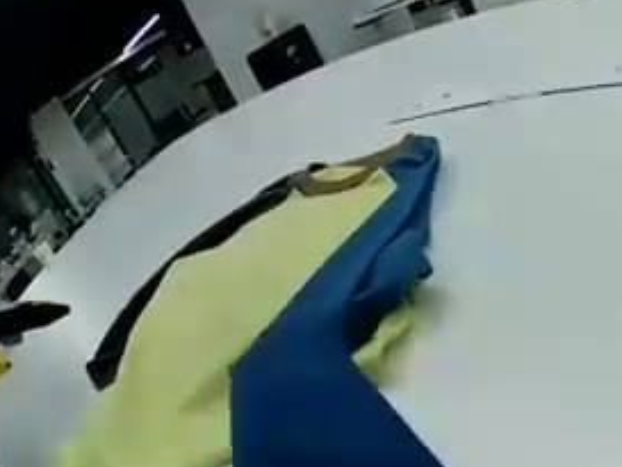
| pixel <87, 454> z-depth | 270 millimetres |
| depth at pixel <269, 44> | 2594 millimetres |
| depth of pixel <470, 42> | 708 millimetres |
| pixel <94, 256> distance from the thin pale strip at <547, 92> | 899 millimetres |
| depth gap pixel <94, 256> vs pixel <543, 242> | 749 millimetres |
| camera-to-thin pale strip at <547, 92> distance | 392 millimetres |
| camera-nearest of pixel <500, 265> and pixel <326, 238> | pixel <500, 265> |
